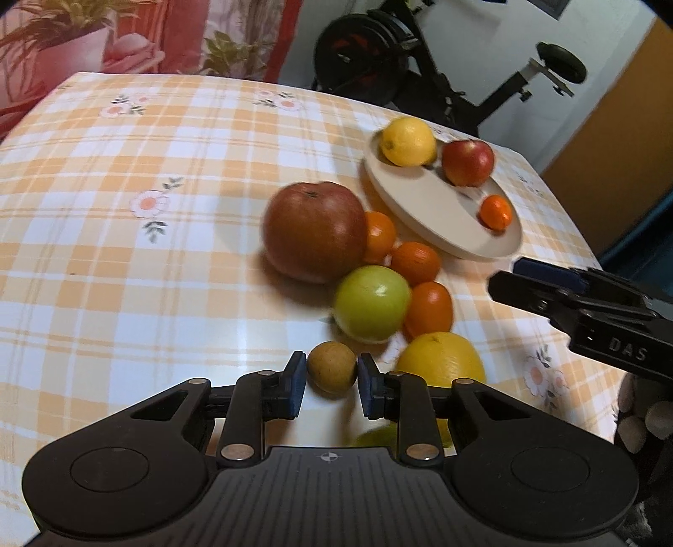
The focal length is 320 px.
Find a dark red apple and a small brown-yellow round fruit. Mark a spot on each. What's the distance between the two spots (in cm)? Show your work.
Dark red apple: pixel (314, 224), depth ≈ 16.9 cm
Small brown-yellow round fruit: pixel (330, 365), depth ≈ 15.1 cm
Offset in the image plane ≈ 7.3 cm
Depth offset = 16.9 - 15.1 = 1.8 cm
Distance = √(offset in the image plane² + depth offset²) = √(7.3² + 1.8²) = 7.5 cm
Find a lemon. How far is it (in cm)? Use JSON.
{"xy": [407, 139], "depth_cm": 28.8}
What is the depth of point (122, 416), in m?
0.06
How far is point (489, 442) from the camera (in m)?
0.06
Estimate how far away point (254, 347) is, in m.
0.18
